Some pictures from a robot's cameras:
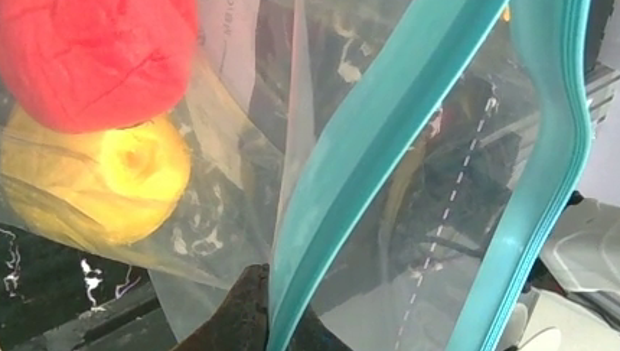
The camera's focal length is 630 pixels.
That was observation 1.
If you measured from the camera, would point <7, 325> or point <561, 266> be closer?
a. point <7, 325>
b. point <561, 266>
a. point <7, 325>
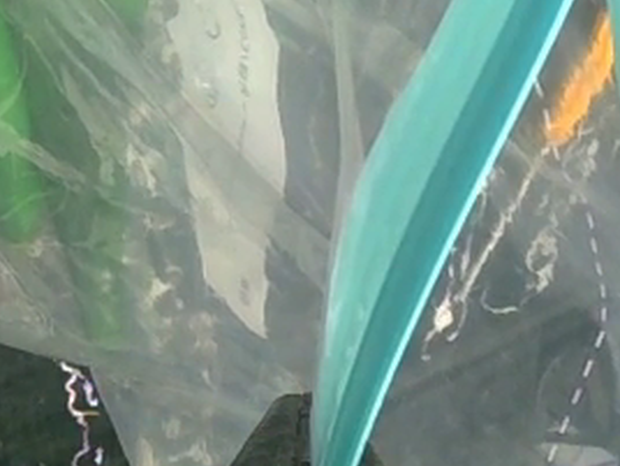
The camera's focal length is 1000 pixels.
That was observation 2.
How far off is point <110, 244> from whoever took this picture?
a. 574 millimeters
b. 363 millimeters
b. 363 millimeters
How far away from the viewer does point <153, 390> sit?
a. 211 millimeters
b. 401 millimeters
b. 401 millimeters
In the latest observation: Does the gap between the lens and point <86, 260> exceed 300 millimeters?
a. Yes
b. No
a. Yes
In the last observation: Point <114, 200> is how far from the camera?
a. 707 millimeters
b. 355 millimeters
b. 355 millimeters
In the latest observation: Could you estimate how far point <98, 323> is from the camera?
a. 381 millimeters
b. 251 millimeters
a. 381 millimeters
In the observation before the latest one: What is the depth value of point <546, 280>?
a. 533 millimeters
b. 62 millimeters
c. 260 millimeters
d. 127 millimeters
a. 533 millimeters
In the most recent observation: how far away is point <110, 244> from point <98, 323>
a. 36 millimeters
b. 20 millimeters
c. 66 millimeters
a. 36 millimeters
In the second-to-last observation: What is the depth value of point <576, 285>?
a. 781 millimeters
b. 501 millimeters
b. 501 millimeters
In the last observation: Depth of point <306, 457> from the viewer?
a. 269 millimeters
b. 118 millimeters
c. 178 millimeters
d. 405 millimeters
b. 118 millimeters
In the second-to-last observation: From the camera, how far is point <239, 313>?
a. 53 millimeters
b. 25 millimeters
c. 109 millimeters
c. 109 millimeters
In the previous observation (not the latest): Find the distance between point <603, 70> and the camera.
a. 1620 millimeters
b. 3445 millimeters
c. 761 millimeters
c. 761 millimeters
